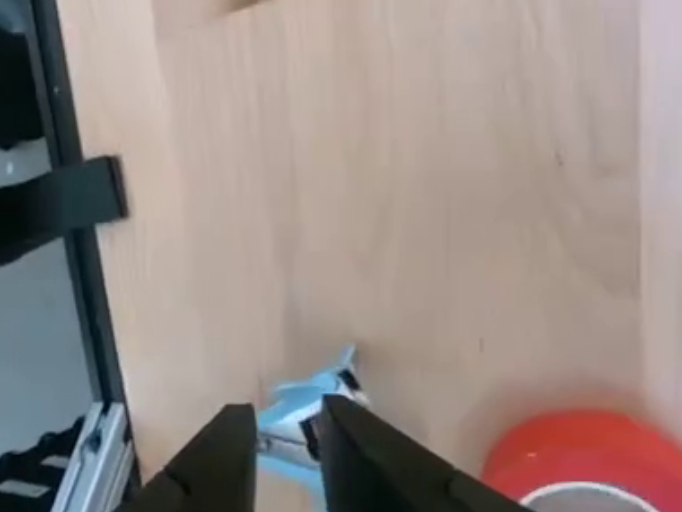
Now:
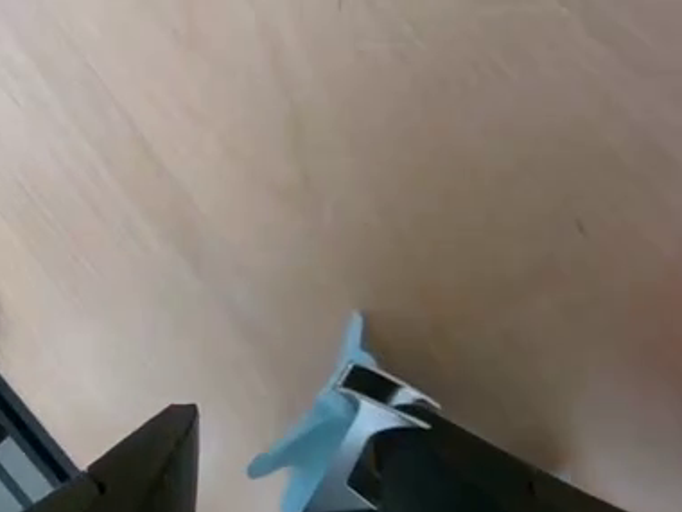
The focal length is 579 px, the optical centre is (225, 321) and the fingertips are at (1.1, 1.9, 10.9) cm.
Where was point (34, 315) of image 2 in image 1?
[156, 233]
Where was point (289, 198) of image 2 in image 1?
[358, 258]
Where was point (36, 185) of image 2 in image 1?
[213, 161]
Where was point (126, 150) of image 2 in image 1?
[282, 179]
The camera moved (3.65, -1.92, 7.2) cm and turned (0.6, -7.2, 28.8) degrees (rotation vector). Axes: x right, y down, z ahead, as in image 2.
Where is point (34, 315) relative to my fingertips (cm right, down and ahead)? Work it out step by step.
Same point in image 1: (156, 233)
Lens distortion: small
Corrected for the turn = (156, 233) rotated by (-0.6, 7.2, -28.8) degrees = (194, 266)
Shift in x = 194 - 34 = 160 px
Pixels from centre = 194 - 225 = -31 px
Depth = (focal length · move right - pixels from centre · move ahead) / shift = (579 · 3.65 - (-31) · 7.2) / 160 = (2113.35 - (-223.2)) / 160 = 2336.55 / 160 = 14.6 cm
Right of the camera = (x - centre x) · depth / focal length = (34 - 225) · 14.6 / 579 = -4.8 cm
Down from the camera = (y - centre y) · depth / focal length = (315 - 321) · 14.6 / 579 = -0.2 cm
From the fingertips = (right, down, depth) - fingertips = (-4.8, -0.2, 14.6) - (1.1, 1.9, 10.9) = (-5.9, -2.1, 3.7) cm
Would closing now pinch that exact spot? no
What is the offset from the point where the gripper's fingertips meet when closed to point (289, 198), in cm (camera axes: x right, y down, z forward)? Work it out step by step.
Same point in image 1: (358, 258)
Lens distortion: small
Corrected for the turn = (358, 258) rotated by (-0.6, 7.2, -28.8) degrees = (386, 186)
Shift in x = 386 - 289 = 97 px
Pixels from centre = 386 - 225 = 161 px
Depth = (focal length · move right - pixels from centre · move ahead) / shift = (579 · 3.65 - 161 · 7.2) / 97 = (2113.35 - 1159.2) / 97 = 954.15 / 97 = 9.8 cm
Right of the camera = (x - centre x) · depth / focal length = (289 - 225) · 9.8 / 579 = 1.1 cm
Down from the camera = (y - centre y) · depth / focal length = (198 - 321) · 9.8 / 579 = -2.1 cm
From the fingertips = (right, down, depth) - fingertips = (1.1, -2.1, 9.8) - (1.1, 1.9, 10.9) = (0.0, -4.0, -1.1) cm
Would closing now pinch that exact spot? no
